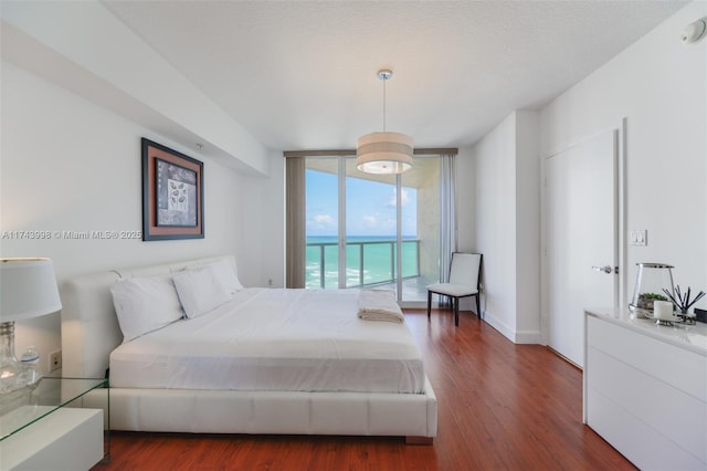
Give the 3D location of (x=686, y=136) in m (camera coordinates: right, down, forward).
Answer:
(2.05, -0.61, 1.85)

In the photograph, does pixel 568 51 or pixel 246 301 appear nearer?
pixel 568 51

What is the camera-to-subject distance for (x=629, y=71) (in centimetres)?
225

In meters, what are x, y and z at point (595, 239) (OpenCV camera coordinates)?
(2.10, 0.03, 2.60)

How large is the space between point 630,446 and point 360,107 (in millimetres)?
3311

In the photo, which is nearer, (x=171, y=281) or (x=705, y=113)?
(x=705, y=113)

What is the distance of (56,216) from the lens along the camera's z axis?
75.0 inches

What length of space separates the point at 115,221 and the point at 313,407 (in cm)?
205

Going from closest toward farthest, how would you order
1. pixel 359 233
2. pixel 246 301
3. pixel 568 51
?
pixel 568 51
pixel 246 301
pixel 359 233

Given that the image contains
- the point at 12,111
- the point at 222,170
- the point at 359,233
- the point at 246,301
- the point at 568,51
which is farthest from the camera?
the point at 359,233

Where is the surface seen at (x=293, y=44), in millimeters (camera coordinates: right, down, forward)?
(-431, -1365, 2148)

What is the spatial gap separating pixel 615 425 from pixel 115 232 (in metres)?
3.60

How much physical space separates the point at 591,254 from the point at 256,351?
113 inches

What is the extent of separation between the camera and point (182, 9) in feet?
5.97

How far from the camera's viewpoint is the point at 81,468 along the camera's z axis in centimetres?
148

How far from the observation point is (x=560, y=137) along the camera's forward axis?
3.05m

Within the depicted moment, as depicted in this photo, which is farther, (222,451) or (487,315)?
(487,315)

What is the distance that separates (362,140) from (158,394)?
2225 millimetres

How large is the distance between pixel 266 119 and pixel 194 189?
116 cm

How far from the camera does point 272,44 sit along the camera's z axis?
7.06 ft

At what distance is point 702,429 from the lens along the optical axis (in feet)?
4.31

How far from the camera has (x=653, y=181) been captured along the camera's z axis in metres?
2.08

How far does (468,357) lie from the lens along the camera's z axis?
3.03 metres
